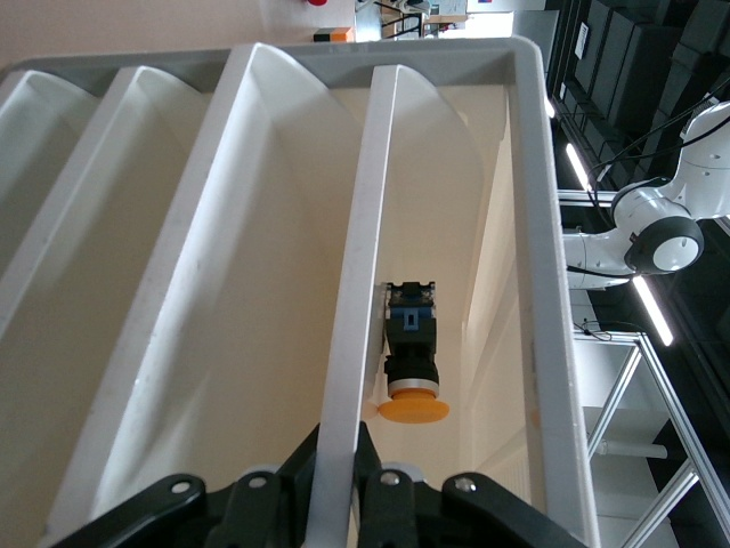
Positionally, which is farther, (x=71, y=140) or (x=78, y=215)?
(x=71, y=140)

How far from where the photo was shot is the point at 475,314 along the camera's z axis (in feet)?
1.137

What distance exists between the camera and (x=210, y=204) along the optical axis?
0.560ft

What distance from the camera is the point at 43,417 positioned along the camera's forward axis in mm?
170

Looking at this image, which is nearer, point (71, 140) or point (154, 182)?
point (154, 182)

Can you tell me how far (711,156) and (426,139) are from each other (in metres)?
0.686

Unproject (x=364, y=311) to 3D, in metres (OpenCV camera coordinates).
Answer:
(-0.001, 0.011, 0.151)

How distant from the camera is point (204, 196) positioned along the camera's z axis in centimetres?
16.7

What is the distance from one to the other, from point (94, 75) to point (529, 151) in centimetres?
23.0

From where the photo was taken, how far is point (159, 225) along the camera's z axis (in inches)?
9.35

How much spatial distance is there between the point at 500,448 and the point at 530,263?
97 mm

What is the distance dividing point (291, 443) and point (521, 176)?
0.187 m

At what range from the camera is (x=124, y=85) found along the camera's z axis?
217 mm

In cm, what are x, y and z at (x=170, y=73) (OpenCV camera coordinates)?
(-10.4, -10.8, 23.0)

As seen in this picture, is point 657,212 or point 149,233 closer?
point 149,233

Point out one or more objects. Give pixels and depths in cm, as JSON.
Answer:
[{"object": "orange-capped button", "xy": [411, 357], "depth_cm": 24.2}]

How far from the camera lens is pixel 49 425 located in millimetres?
172

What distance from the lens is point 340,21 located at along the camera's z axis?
1043 mm
